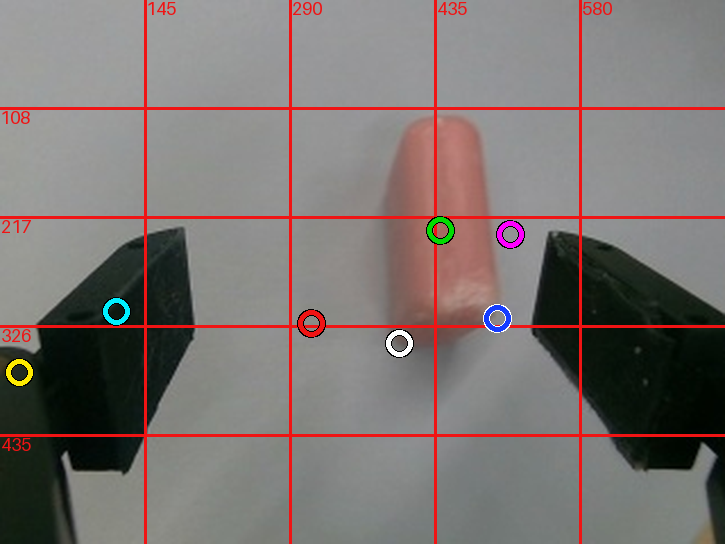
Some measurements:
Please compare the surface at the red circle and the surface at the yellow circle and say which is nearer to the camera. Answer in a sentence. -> The surface at the yellow circle is closest.
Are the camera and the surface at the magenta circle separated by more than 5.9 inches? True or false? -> True.
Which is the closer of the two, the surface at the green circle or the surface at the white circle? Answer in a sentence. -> It looks like the surface at the green circle is nearer.
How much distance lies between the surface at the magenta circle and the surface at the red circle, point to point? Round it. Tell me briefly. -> Estimated: 4 inches.
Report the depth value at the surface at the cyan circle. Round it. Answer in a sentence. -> It's about 3 inches away.
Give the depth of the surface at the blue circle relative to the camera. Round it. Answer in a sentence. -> It's about 8 inches away.
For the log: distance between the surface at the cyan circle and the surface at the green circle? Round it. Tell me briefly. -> 4 inches
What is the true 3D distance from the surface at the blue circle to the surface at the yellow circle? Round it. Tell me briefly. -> About 7 inches, straight-line.
